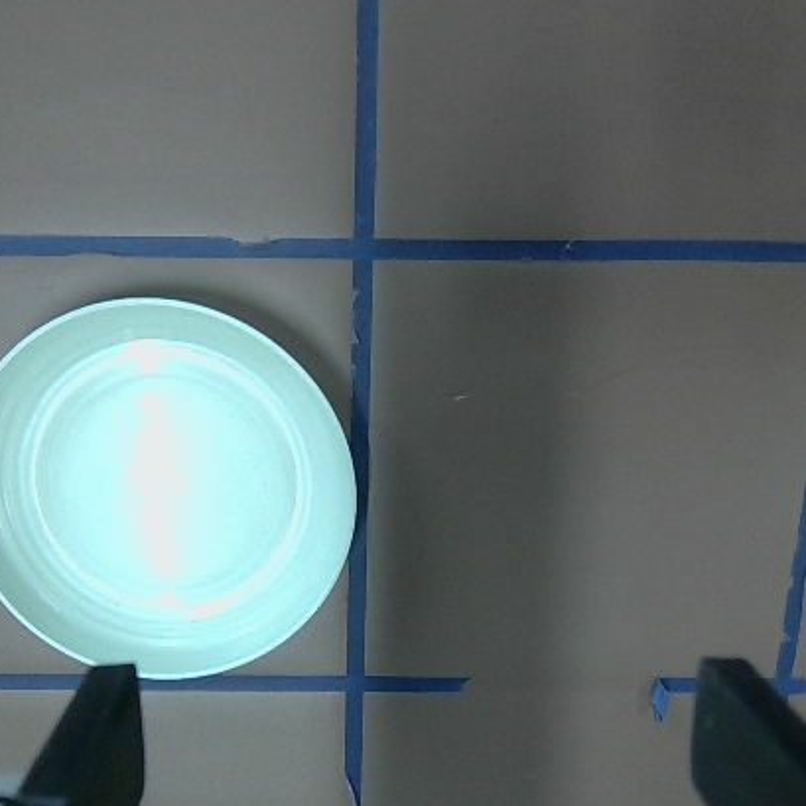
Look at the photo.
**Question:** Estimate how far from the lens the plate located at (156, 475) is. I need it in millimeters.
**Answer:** 473 millimetres

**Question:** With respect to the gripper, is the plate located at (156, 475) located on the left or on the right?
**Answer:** Left

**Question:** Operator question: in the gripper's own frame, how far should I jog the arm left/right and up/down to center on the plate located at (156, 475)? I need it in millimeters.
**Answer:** Left: 117 millimetres / down: 34 millimetres

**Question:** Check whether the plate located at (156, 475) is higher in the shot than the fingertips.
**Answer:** Yes

